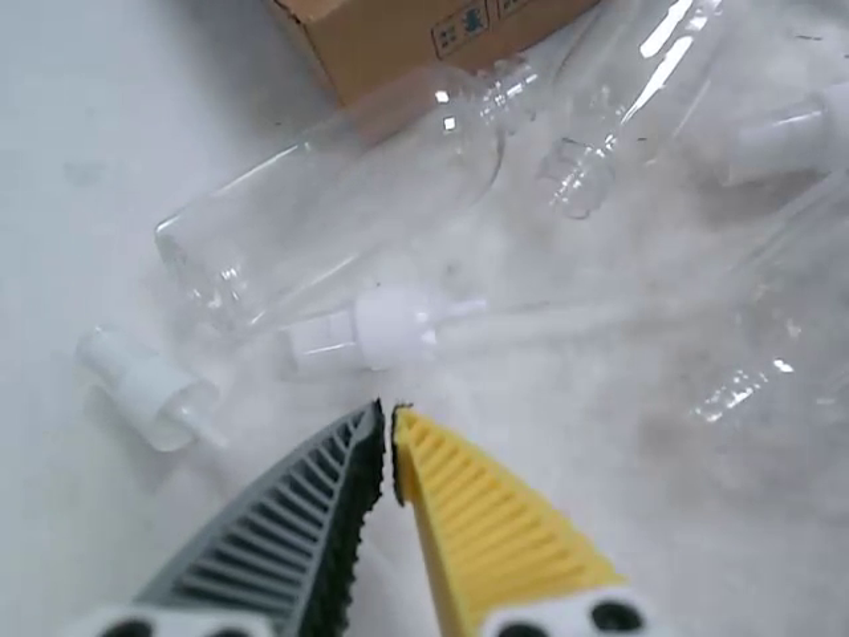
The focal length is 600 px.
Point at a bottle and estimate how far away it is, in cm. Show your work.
Pixel: (252, 248)
Edges: (182, 293), (537, 80)
Size in the image = √((537 - 182)² + (293 - 80)²) = 414 px
Actual size ≈ 14.6 cm
Distance from the camera = focal length × actual size / size in the image = 600 × 14.6 / 414 = 21.2 cm
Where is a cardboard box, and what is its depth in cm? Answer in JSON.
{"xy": [361, 45], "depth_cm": 19.2}
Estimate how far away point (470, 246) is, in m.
0.20
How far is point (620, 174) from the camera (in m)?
0.19
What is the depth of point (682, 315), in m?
0.17
